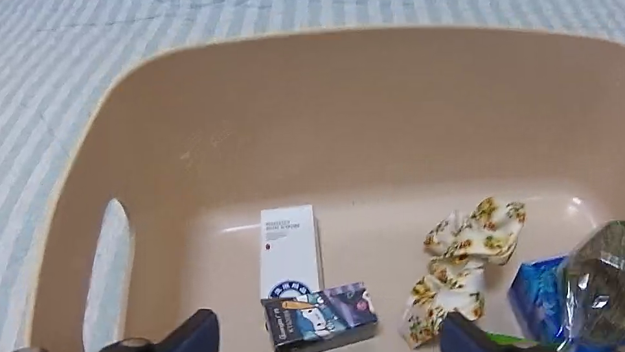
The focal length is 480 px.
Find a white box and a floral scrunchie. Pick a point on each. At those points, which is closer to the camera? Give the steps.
White box: pixel (290, 249), depth ≈ 26.2 cm
Floral scrunchie: pixel (460, 266), depth ≈ 23.2 cm
Compare the depths: 23.2 < 26.2
Answer: floral scrunchie
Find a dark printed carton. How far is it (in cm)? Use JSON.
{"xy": [324, 316], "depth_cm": 22.7}
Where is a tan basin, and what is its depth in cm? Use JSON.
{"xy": [175, 91], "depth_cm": 22.0}
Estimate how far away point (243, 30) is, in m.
0.43
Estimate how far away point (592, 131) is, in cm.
27.1
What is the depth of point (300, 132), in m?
0.26
